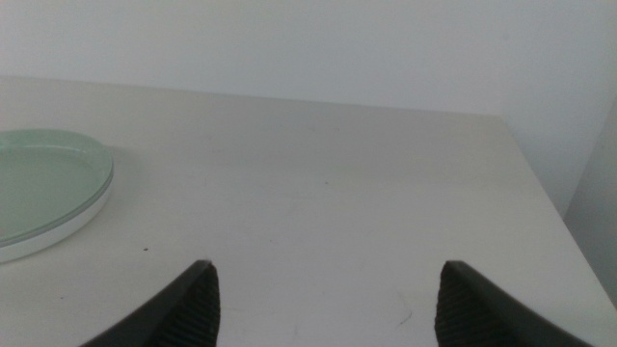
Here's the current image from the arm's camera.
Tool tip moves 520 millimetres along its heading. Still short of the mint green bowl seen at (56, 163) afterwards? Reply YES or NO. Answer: NO
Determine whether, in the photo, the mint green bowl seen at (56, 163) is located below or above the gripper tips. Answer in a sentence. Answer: In the photo, the mint green bowl seen at (56, 163) is above the gripper tips.
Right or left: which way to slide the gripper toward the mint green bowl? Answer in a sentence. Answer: Compared with the jaws, the mint green bowl is off to the left.
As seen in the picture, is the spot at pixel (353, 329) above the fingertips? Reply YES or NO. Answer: NO.
